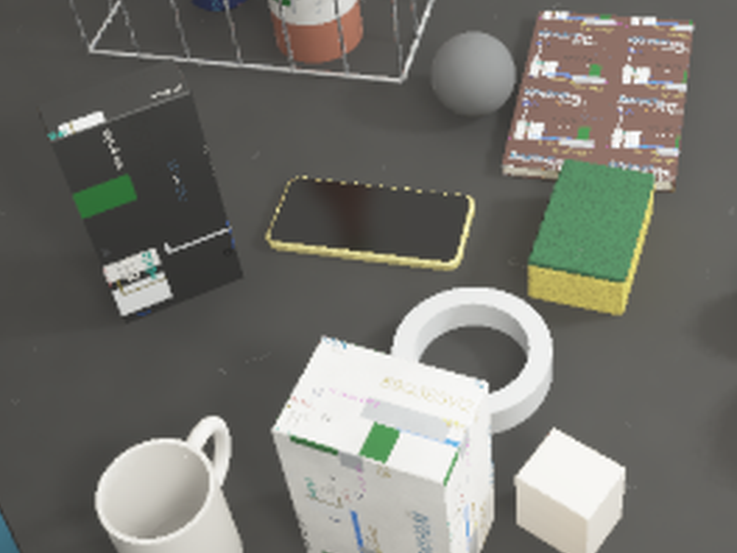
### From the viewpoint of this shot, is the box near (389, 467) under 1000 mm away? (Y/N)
Y

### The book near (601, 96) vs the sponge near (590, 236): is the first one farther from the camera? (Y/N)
Y

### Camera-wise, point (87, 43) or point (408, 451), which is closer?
point (408, 451)

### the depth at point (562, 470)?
roughly 694 mm

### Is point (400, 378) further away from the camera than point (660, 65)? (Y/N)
N

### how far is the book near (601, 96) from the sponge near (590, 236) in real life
roughly 178 mm

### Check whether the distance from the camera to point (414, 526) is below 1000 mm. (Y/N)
Y

